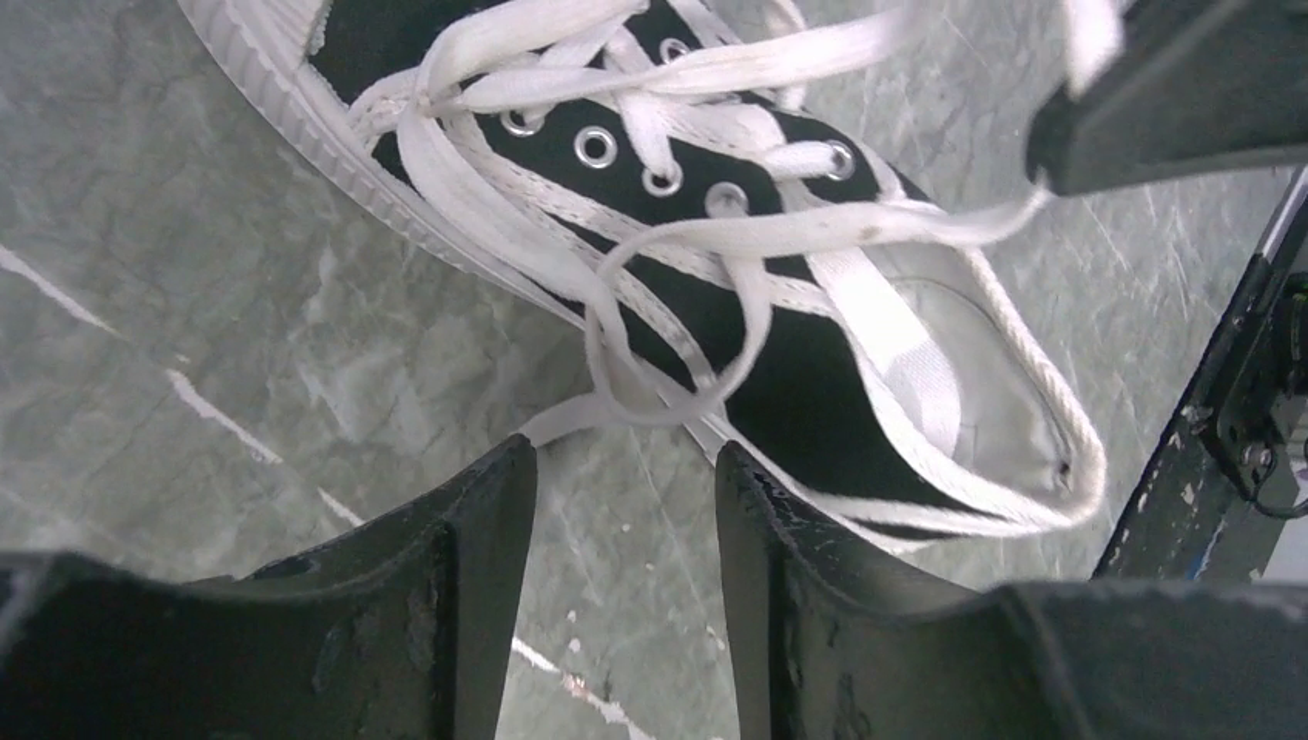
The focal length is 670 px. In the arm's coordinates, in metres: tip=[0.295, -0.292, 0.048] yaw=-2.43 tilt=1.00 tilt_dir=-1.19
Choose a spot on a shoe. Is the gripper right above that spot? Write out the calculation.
Shoe: at (583, 142)
Spot straight below the gripper: (563, 440)
Error right in the picture ≈ -0.015 m (measured in the arm's xy plane; from this camera angle, the point appears right of the landing spot)
Error up in the picture ≈ 0.063 m
Picture right, in the arm's axes = (cos(yaw), sin(yaw)) = (cos(-2.43), sin(-2.43)) = (-0.757, -0.653)
Picture up, in the arm's axes = (-sin(yaw), cos(yaw)) = (0.653, -0.757)
Move = error right · picture right + error up · picture up = -0.015 · (-0.757, -0.653) + 0.063 · (0.653, -0.757) = (0.052, -0.038) m
Target = tip + move = (0.295, -0.292) + (0.052, -0.038) = (0.347, -0.330) m
Distance to move = √(0.052² + (-0.038)²) = 0.064 m
Lined up (within 0.02 m)? 0.064 ≥ 0.02, so no
